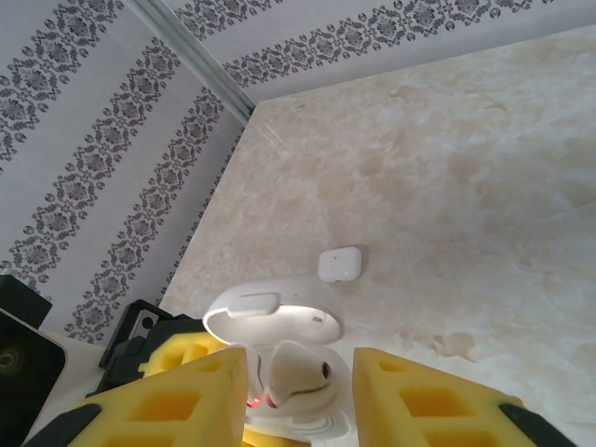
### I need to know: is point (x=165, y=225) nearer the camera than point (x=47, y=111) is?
no

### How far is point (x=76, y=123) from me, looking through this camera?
Estimated at 61.5 centimetres.

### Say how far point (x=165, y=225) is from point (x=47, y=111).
Estimated: 28.1 centimetres.

